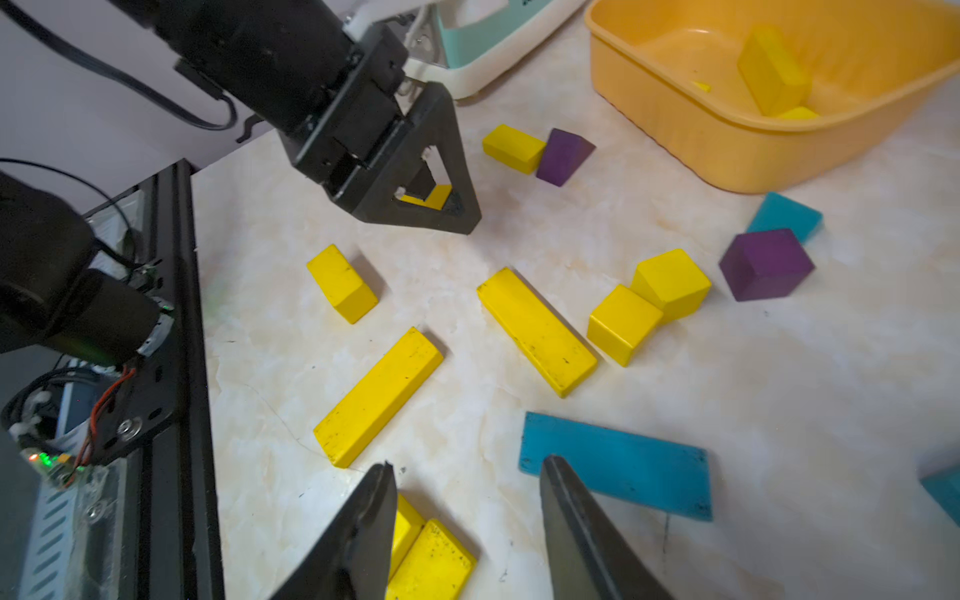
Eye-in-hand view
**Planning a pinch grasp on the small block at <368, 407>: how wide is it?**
approximately 3.2cm

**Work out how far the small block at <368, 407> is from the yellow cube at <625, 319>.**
approximately 16.7cm

